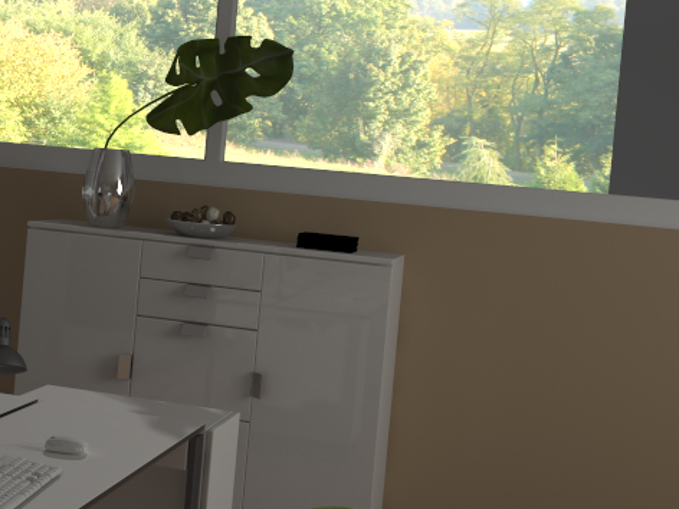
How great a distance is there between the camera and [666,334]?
5.14m

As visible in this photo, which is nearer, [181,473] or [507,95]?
[181,473]

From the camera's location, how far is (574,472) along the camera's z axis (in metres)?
5.23

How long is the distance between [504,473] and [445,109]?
1497mm

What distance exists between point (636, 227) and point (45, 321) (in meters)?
2.40

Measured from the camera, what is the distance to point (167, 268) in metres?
5.07

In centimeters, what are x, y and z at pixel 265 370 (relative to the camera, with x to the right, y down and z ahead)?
(-30, 45, 503)

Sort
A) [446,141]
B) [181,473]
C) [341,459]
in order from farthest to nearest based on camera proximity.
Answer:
[446,141] → [341,459] → [181,473]

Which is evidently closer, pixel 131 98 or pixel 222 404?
pixel 222 404

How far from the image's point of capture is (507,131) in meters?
5.31

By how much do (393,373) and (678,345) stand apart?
3.62 ft

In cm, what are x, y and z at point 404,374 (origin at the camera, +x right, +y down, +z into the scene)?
(26, 49, 532)

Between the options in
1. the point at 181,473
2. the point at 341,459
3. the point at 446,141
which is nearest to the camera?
the point at 181,473

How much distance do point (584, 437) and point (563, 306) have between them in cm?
52

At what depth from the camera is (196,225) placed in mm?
5064

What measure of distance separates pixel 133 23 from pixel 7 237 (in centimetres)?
112

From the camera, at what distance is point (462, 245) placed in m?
5.25

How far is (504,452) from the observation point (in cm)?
527

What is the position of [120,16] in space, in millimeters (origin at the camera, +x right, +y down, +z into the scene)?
(-978, -1066, 5553)

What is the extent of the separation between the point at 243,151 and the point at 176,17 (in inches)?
26.4

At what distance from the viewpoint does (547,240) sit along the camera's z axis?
5190 millimetres

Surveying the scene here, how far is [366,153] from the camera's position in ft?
17.7

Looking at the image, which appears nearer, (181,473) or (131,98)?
(181,473)
